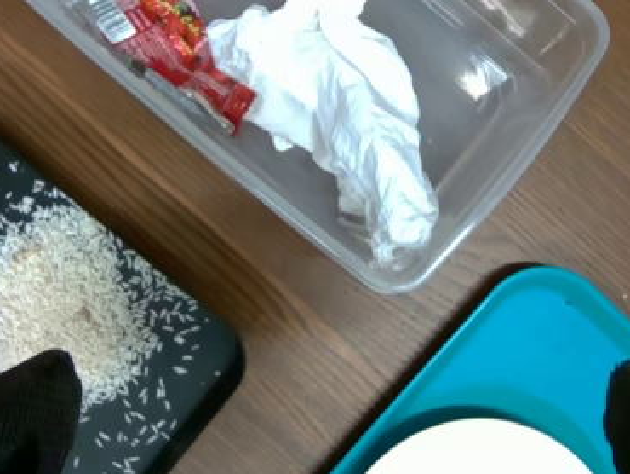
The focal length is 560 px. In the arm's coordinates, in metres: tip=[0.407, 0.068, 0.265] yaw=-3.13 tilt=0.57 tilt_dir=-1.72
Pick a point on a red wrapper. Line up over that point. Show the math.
Red wrapper: at (148, 21)
Going straight down, the gripper lands at: (302, 282)
Offset right in the picture ≈ -0.100 m
Offset up in the picture ≈ 0.163 m
Picture right, in the arm's axes = (cos(yaw), sin(yaw)) = (cos(-3.13), sin(-3.13)) = (-1.000, -0.012)
Picture up, in the arm's axes = (-sin(yaw), cos(yaw)) = (0.012, -1.000)
Move = offset right × picture right + offset up × picture up = -0.100 × (-1.000, -0.012) + 0.163 × (0.012, -1.000) = (0.102, -0.162) m
Target = tip + move = (0.407, 0.068) + (0.102, -0.162) = (0.509, -0.094) m
Distance to move = √(0.102² + (-0.162)²) = 0.191 m
Already lined up (within 0.02 m)? 0.191 ≥ 0.02, so no
